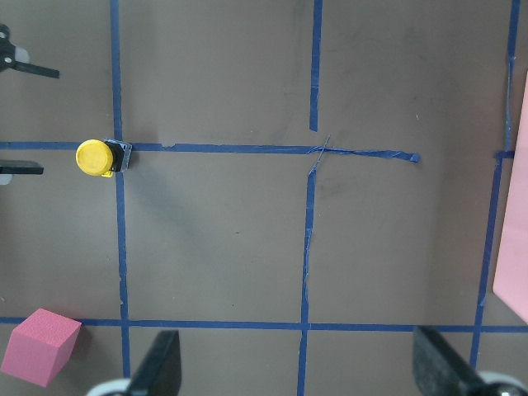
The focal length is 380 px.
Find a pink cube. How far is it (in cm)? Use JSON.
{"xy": [41, 344], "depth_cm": 45.8}
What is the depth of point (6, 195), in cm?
48.8
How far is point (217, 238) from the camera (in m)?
0.50
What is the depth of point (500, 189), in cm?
48.7
